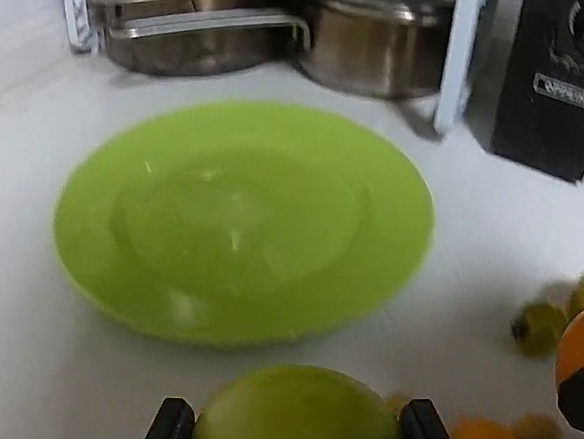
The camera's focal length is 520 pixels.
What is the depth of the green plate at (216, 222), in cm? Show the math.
Actual size ≈ 21.6 cm
Edge pixels: (54, 224), (432, 224)
Size in pixels = 432 - 54 = 378 px
Depth = focal length × actual size / size in pixels = 520 × 21.6 / 378 = 29.7 cm
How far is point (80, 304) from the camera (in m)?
0.256
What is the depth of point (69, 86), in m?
0.445
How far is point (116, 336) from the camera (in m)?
0.243
